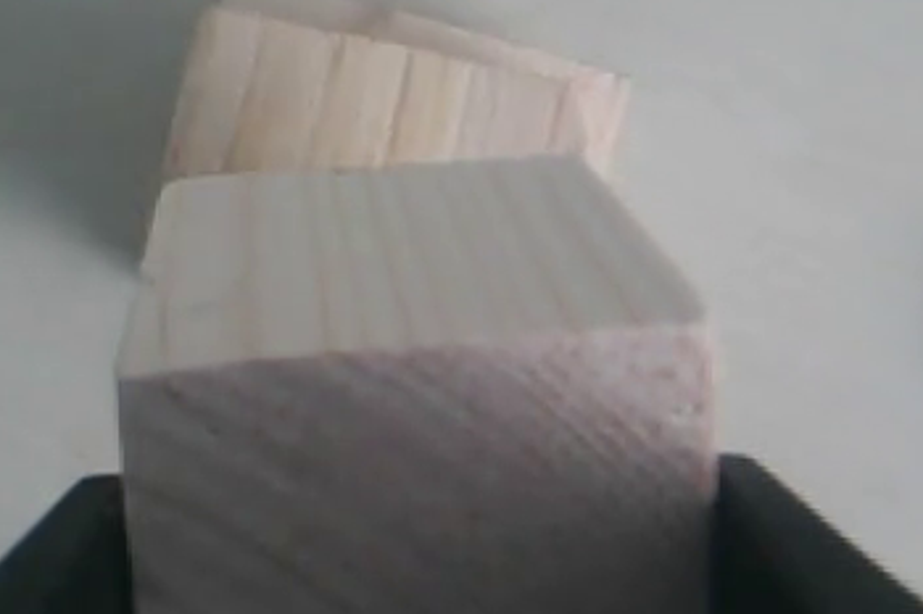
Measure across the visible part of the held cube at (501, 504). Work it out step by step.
Real size ≈ 4.7 cm
Edge pixels: (131, 529), (712, 490)
Size in the image = √((712 − 131)² + (529 − 490)²) = 582 px
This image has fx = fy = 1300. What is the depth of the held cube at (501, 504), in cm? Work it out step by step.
Distance from the camera = focal length × real size ÷ size in the image = 1300 × 4.7 ÷ 582 = 10.5 cm
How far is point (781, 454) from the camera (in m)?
0.32
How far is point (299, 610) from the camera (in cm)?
9.1
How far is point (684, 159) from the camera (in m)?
0.32
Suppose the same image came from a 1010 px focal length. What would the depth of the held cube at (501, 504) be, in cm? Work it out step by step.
Distance from the camera = focal length × real size ÷ size in the image = 1010 × 4.7 ÷ 582 = 8.2 cm
